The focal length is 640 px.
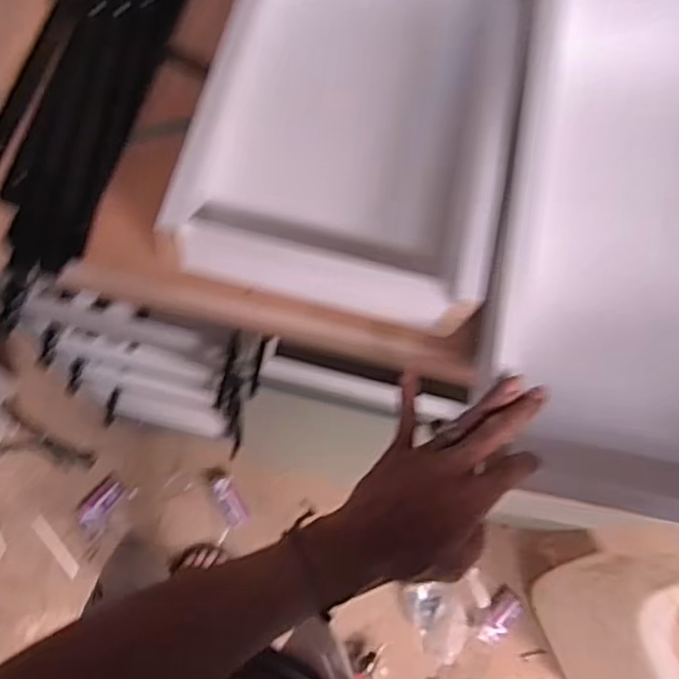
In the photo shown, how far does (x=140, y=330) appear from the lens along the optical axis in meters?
1.30

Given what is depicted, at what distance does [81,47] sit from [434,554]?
1.935 feet

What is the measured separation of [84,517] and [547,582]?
1002 mm

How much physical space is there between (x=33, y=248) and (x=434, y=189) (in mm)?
384

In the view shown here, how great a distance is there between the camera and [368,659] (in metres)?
1.37

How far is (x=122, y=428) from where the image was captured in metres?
1.39

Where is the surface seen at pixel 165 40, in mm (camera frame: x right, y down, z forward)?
(-193, -325, 666)

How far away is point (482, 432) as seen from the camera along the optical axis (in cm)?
48.5

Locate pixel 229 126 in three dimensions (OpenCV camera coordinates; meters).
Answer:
(-0.110, -0.206, 0.605)

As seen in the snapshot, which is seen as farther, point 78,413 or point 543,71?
point 78,413

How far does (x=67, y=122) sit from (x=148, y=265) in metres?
0.18

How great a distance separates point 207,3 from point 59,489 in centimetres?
110.8

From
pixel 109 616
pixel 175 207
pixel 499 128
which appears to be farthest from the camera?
pixel 499 128

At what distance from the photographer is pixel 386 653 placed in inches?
54.55

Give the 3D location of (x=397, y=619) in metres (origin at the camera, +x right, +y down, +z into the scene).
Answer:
(0.108, 0.592, 1.400)

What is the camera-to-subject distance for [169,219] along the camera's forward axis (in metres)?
0.51

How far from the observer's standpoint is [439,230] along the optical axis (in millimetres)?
622

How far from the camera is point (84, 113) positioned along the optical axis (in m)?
0.61

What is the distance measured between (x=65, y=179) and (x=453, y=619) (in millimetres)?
1201

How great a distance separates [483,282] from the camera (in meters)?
0.54

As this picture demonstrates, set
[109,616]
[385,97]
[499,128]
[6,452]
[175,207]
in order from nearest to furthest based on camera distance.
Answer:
[109,616] < [175,207] < [499,128] < [385,97] < [6,452]

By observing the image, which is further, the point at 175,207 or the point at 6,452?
the point at 6,452
